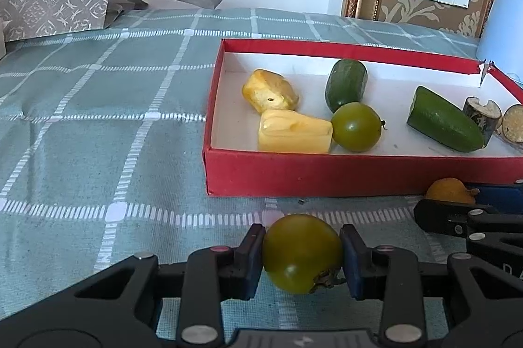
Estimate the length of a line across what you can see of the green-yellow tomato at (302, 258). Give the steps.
Physical span ≈ 3.3 cm
Endpoints: (302, 213), (302, 294)
Span in the image = 294 - 213 = 81 px
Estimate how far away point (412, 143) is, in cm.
27.0
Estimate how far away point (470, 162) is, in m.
0.201
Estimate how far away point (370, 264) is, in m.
0.103
